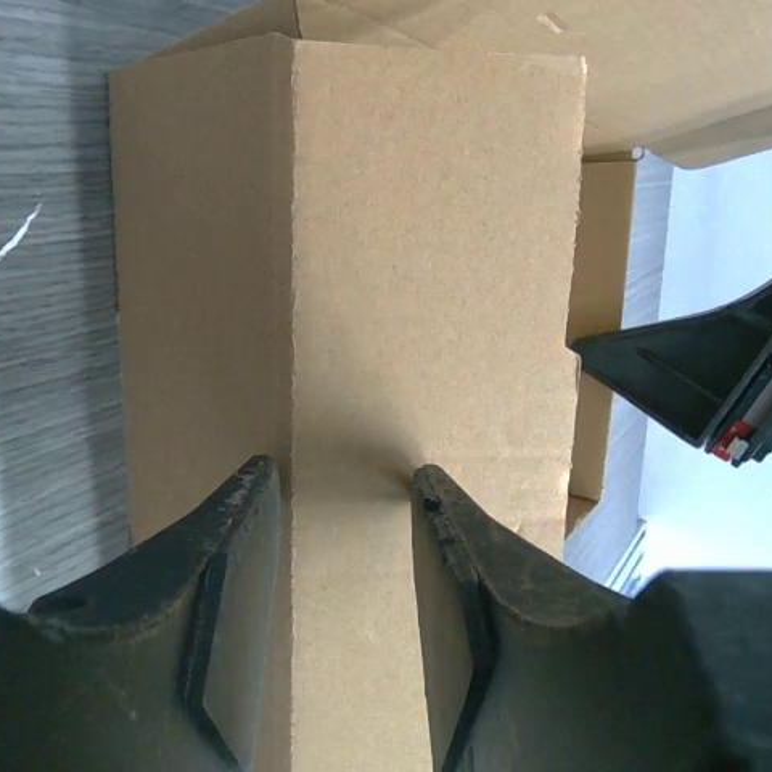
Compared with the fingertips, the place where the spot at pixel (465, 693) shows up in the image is lower.
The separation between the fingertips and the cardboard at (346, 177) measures 0.061 meters.
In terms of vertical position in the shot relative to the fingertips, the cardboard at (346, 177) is further up.
